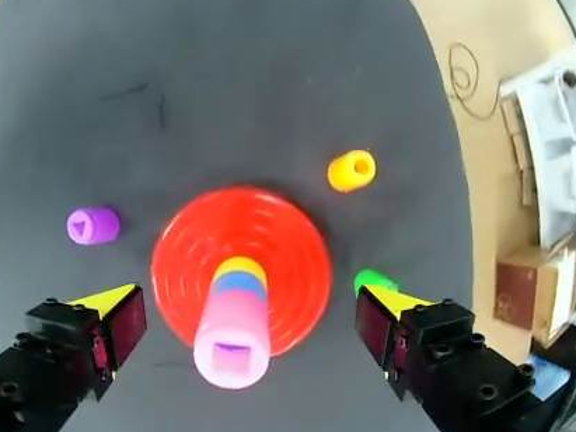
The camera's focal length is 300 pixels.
> Which side of the pink cylinder located at (x=231, y=342), left or right from the camera's view, is farther from the yellow cylinder located at (x=353, y=170) for a hand to reach in?
(A) left
(B) right
(A)
> Someone meant to say 'the right one' of the yellow cylinder located at (x=353, y=170) and the pink cylinder located at (x=231, y=342), as the camera sees them, but said 'the left one' by mistake. Which did they intend, the yellow cylinder located at (x=353, y=170) or the pink cylinder located at (x=231, y=342)?
(A) the yellow cylinder
(B) the pink cylinder
(A)
> Which way should the wrist camera pan, left or right, to push the purple cylinder located at (x=91, y=223) out of the image soonest?
(A) left
(B) right
(B)
> If a photographer sorted just the purple cylinder located at (x=91, y=223) and the pink cylinder located at (x=231, y=342) into near and far layers, would the purple cylinder located at (x=91, y=223) go in the foreground or the background?
(A) the foreground
(B) the background
(B)
> If the camera may only move in a straight line, which of the pink cylinder located at (x=231, y=342) or the yellow cylinder located at (x=353, y=170) is the shorter trip to bump?
(A) the pink cylinder
(B) the yellow cylinder
(A)
> Treated as a south-up map, would the pink cylinder located at (x=231, y=342) lie to the south of the purple cylinder located at (x=91, y=223)?
(A) no
(B) yes
(A)
